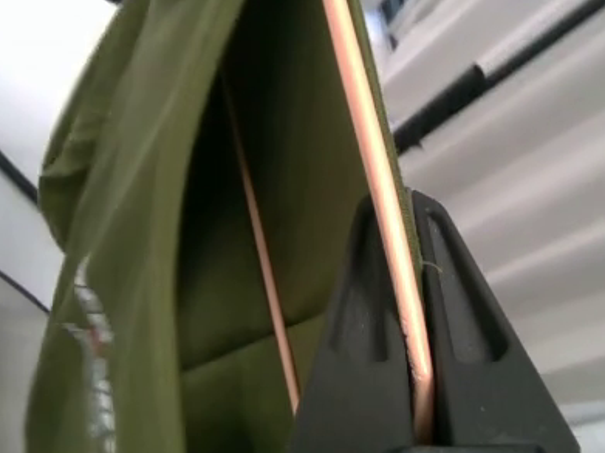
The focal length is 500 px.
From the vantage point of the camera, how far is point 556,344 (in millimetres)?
1101

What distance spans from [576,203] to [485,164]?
12.39 inches

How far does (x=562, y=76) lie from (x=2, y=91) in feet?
4.104

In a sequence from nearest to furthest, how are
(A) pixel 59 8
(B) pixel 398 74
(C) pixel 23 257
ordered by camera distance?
1. (C) pixel 23 257
2. (A) pixel 59 8
3. (B) pixel 398 74

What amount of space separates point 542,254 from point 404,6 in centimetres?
111.6

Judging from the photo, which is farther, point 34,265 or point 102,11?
point 102,11

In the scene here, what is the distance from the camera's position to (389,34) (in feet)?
6.232

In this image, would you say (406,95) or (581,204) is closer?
(581,204)

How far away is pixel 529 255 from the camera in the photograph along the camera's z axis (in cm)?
118.7

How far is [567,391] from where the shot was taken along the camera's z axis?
1.044 meters

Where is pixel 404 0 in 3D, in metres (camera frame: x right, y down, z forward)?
(0.387, -0.856, 1.832)

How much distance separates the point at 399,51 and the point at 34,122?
3.841 ft

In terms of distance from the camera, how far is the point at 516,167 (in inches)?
50.35

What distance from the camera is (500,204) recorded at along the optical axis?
1286 millimetres

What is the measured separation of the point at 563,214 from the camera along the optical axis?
3.690 feet

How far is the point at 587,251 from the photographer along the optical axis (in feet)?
3.445

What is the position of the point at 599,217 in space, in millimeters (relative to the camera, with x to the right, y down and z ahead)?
(667, -21, 1049)

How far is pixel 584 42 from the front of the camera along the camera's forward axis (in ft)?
3.647

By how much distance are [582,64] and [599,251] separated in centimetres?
45.2

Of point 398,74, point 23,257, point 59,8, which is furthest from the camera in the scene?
point 398,74

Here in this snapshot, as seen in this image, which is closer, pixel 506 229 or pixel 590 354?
pixel 590 354

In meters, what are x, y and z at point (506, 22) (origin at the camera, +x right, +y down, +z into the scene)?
(0.583, -0.585, 1.352)

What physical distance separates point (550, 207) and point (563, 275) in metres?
0.172
